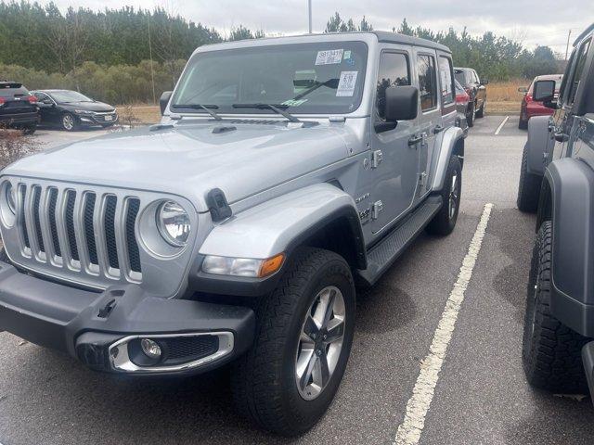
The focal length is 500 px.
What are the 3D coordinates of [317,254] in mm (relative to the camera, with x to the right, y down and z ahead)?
(99, 152, 2391)

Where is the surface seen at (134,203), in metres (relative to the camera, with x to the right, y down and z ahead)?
(-0.68, -0.08, 2.11)

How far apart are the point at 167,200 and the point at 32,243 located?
0.86 meters

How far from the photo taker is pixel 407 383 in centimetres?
283

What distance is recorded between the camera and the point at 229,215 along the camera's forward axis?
209 centimetres

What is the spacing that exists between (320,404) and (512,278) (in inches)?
98.8

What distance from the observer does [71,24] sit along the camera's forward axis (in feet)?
99.3

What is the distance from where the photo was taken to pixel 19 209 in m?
2.45

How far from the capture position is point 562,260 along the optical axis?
2.08 m

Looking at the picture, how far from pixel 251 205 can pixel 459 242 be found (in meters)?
3.58

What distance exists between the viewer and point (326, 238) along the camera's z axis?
278cm

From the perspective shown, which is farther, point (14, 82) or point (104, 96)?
point (104, 96)

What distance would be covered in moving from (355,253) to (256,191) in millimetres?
808

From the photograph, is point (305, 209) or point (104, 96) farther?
point (104, 96)

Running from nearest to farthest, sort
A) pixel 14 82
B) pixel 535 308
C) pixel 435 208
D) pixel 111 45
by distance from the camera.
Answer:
pixel 535 308 → pixel 435 208 → pixel 14 82 → pixel 111 45

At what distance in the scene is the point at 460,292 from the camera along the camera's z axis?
158 inches

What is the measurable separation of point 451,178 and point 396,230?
1.44 meters

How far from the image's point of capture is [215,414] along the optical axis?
2.59 m

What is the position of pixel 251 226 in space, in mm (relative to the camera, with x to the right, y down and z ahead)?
(-185, 17, 2059)

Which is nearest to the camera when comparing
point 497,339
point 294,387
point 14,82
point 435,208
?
point 294,387

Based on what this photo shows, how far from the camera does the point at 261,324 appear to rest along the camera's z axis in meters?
2.09

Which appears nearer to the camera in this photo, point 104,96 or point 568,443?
point 568,443

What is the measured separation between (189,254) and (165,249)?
0.14 metres
